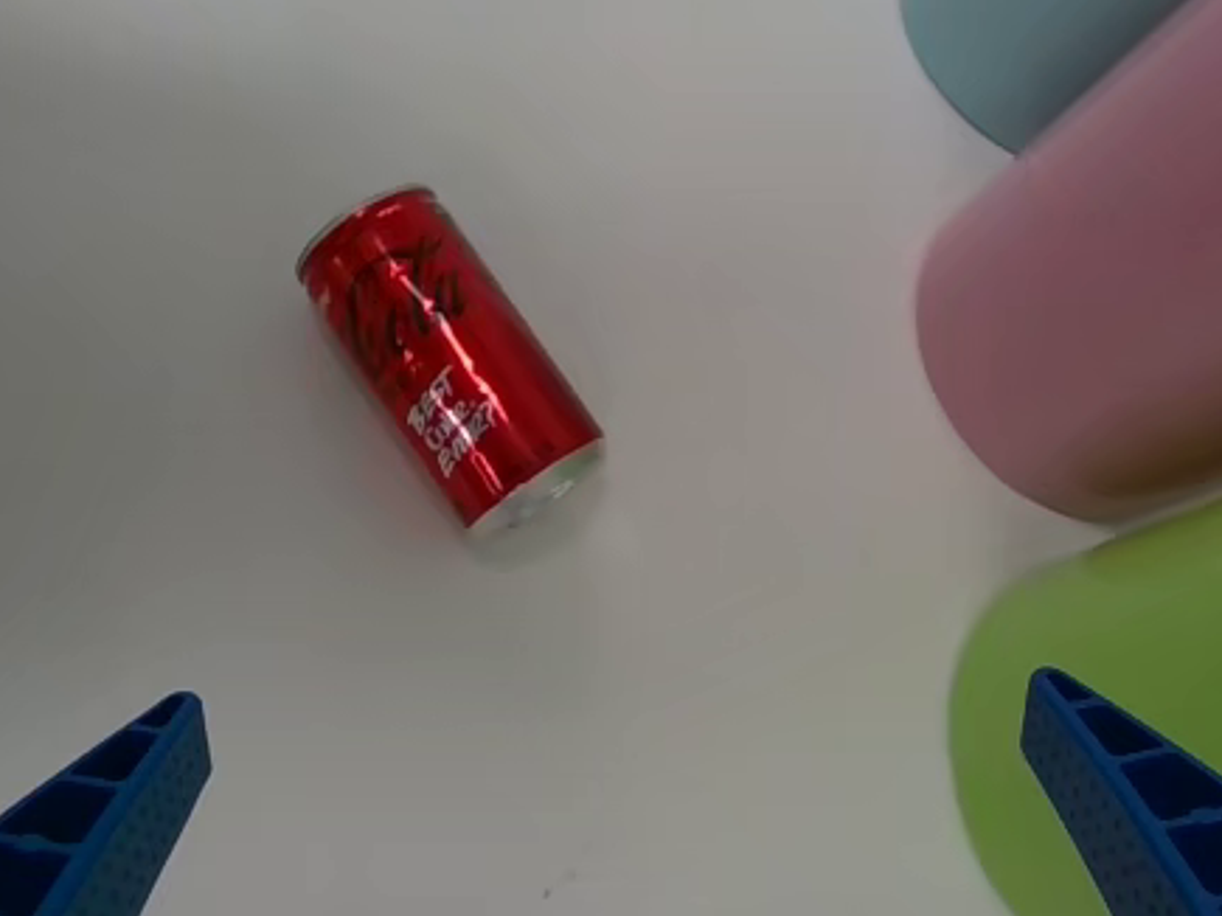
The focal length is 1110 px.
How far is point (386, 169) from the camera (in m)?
0.397
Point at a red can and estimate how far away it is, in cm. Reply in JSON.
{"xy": [459, 372], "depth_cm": 32.2}
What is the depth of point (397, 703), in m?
0.334
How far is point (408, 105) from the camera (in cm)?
41.0
